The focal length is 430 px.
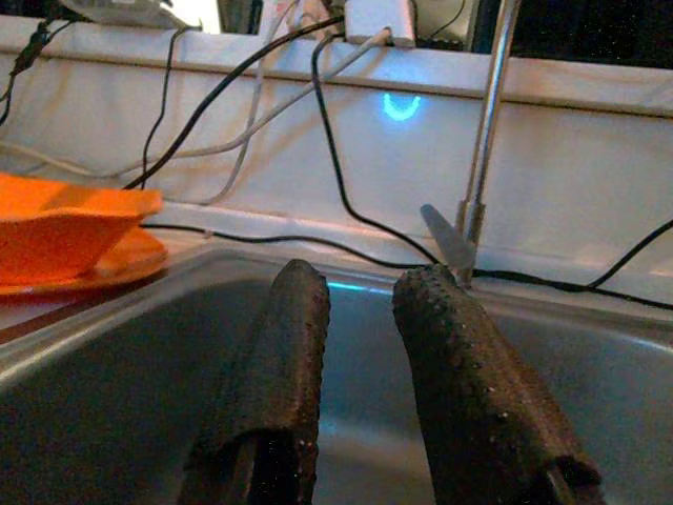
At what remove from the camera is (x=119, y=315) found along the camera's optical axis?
276 millimetres

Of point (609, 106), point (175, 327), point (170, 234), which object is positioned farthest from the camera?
point (170, 234)

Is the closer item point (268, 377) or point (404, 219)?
point (268, 377)

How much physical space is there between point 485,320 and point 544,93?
417 mm

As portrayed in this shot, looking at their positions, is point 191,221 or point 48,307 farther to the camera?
point 191,221

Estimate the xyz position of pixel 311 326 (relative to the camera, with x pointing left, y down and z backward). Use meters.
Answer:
(0.004, 0.014, -0.073)

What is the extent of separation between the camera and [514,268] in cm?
46.9

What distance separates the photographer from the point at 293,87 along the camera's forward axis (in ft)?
1.55

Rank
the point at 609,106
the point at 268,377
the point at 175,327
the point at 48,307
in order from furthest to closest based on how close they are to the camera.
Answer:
the point at 609,106 > the point at 175,327 > the point at 48,307 > the point at 268,377

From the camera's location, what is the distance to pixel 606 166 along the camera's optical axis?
43.9 centimetres

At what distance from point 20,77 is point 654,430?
785 millimetres

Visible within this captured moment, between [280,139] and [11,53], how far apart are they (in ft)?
1.22

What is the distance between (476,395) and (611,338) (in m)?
0.38

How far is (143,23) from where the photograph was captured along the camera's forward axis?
0.47 metres

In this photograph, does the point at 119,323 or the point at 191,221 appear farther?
the point at 191,221

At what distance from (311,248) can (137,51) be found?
0.31m

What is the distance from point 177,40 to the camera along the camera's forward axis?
1.565 ft

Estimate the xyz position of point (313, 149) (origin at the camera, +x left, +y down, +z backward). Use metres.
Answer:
(0.026, -0.112, -0.483)

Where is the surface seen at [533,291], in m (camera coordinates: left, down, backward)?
(-0.208, 0.046, -0.446)

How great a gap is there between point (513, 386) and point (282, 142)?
455 millimetres

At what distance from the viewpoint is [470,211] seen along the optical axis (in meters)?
0.42

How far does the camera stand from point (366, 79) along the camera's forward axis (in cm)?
45.2

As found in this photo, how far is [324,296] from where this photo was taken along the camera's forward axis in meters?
0.09
